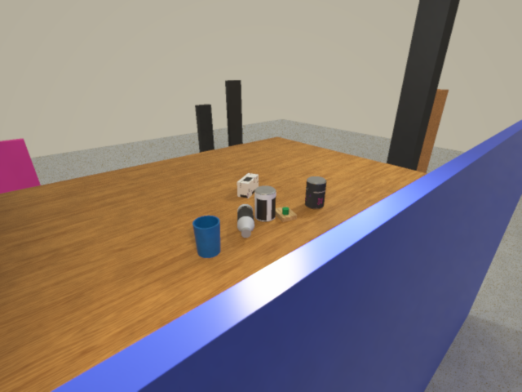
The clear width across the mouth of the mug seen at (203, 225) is 66 millimeters.
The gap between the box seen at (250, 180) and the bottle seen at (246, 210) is 158 millimeters.
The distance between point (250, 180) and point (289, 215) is 259 millimeters.
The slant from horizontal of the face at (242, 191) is 90°.
